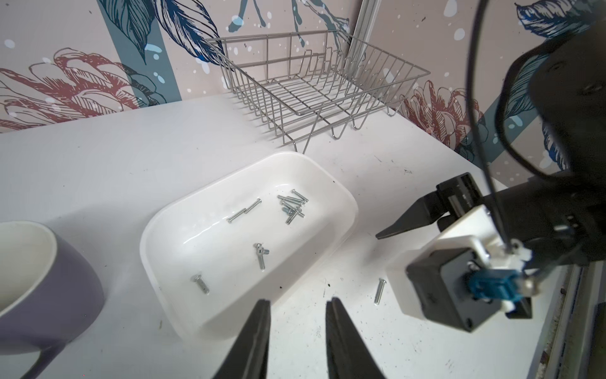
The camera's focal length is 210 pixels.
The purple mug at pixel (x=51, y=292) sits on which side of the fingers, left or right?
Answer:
I'm going with left.
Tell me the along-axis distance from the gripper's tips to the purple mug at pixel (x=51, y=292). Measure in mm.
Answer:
About 47 millimetres along the axis.
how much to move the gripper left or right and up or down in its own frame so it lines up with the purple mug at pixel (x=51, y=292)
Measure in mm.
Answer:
The gripper should go 189 millimetres to the left and 54 millimetres down.
